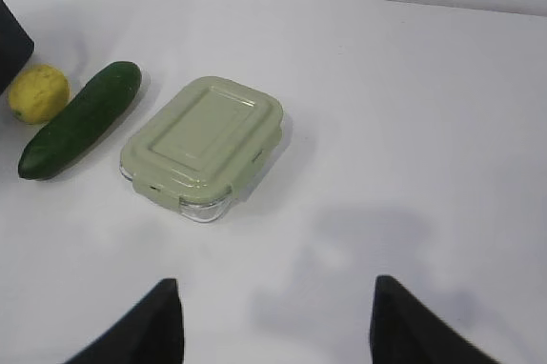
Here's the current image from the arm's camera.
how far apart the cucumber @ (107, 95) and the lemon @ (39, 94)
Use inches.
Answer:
2.6 in
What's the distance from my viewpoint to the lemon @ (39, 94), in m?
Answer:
0.465 m
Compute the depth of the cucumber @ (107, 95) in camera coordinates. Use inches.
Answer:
18.3 in
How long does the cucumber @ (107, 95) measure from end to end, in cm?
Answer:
16.6 cm
